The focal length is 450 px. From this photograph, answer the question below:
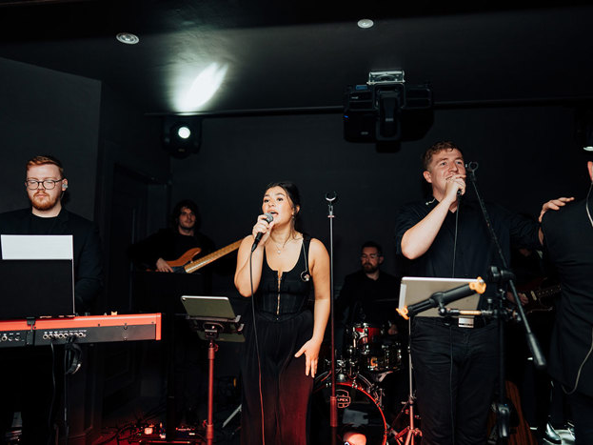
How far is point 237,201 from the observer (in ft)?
19.2

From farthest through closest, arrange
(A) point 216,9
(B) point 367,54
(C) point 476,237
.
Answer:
(B) point 367,54 > (A) point 216,9 > (C) point 476,237

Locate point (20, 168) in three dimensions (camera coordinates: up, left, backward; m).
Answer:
(0.47, 2.42, -3.91)

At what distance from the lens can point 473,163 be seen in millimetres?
2047

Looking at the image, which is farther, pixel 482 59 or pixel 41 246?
pixel 482 59

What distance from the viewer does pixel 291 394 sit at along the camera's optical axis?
8.34ft

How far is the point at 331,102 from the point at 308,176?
99 cm

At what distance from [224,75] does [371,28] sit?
1.58 m

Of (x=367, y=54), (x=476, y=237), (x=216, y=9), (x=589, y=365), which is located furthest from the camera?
(x=367, y=54)

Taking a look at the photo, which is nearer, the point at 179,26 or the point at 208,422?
the point at 208,422

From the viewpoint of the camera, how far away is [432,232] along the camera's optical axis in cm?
232

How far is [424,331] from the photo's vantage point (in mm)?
2327

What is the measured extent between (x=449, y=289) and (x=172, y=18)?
9.26 ft

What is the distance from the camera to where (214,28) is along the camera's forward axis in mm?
3522

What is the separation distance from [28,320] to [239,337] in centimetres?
139

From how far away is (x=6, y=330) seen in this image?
84.5 inches

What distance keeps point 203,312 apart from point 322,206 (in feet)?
10.4

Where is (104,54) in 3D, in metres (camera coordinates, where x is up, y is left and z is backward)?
(1.47, 1.69, -3.93)

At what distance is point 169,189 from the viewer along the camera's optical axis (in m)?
5.87

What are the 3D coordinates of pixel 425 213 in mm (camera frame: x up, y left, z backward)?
(49, -739, -2601)

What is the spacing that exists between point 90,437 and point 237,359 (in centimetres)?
192

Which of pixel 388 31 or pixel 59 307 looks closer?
pixel 59 307

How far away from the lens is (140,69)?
424 centimetres
